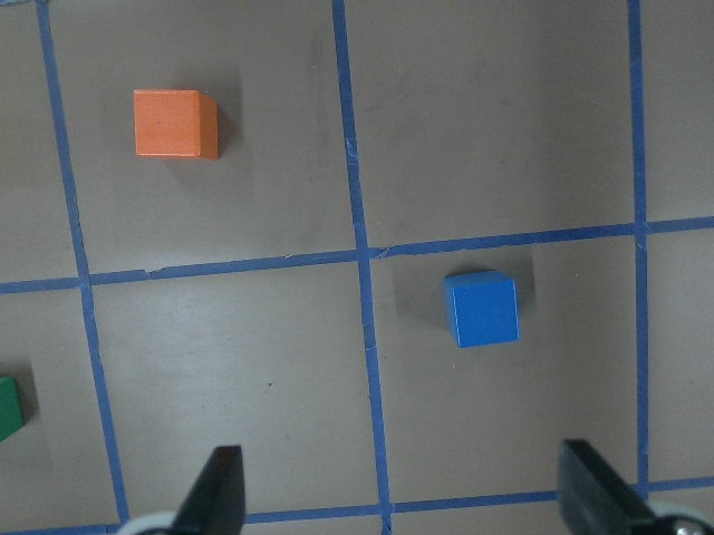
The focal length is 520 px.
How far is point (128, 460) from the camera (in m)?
0.48
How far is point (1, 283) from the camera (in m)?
0.46
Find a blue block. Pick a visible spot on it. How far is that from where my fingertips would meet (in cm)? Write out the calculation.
Where the fingertips would meet: at (397, 454), depth ≈ 16.0 cm
Blue block: at (482, 309), depth ≈ 40.2 cm
Forward = object depth - fingertip depth = 40.2 - 16.0 = 24.2 cm
Right of the fingertips ≈ 8.4 cm
Down from the fingertips ≈ -2.5 cm
Total distance = sqrt(forward^2 + right^2 + down^2) = sqrt(24.2^2 + 8.4^2 + (-2.5)^2) = 25.7 cm
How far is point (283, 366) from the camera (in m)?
0.46
